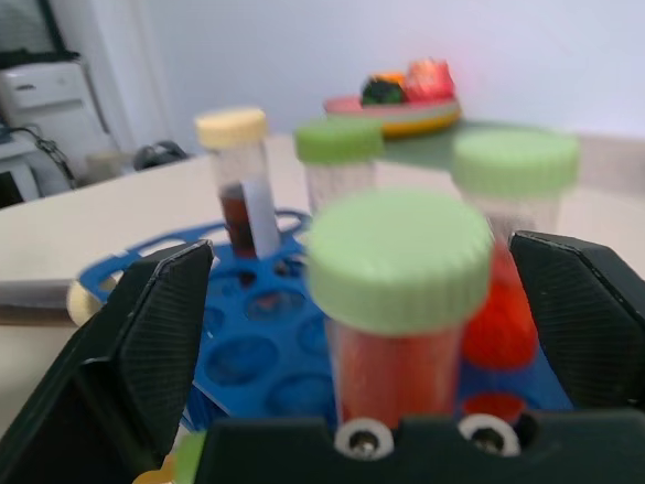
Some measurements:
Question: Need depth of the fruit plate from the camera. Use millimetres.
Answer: 565 mm.

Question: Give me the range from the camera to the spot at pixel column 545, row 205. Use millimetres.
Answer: 113 mm.

